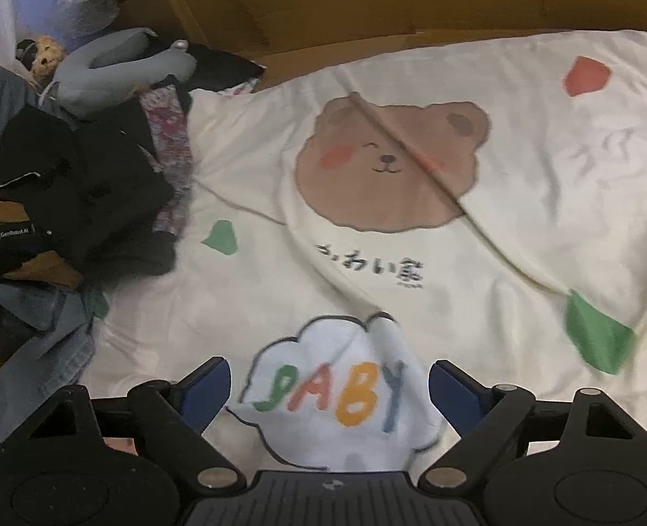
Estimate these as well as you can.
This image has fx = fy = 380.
Of the two, the spot at pixel [185, 37] and the spot at pixel [490, 287], which one is farther back? Answer in JSON.

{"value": "spot at pixel [185, 37]"}

Which of these is closer to the viewer: the spot at pixel [159, 246] or the spot at pixel [535, 179]? Answer in JSON.

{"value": "spot at pixel [535, 179]"}

In the actual world, the spot at pixel [490, 287] is how far from the spot at pixel [499, 10], in centimeters? Answer in JSON.

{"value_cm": 41}

I'm trying to tell which is farther from the camera, the spot at pixel [207, 201] or the spot at pixel [559, 133]. Answer in JSON.

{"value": "spot at pixel [207, 201]"}

Give me the range from the camera to the spot at pixel [499, 10]. I need it in centimeters. Answer in JSON.

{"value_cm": 41}

How far are the spot at pixel [559, 133] and the spot at pixel [185, 37] from each other, in centimeters? Answer in JSON.

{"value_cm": 69}

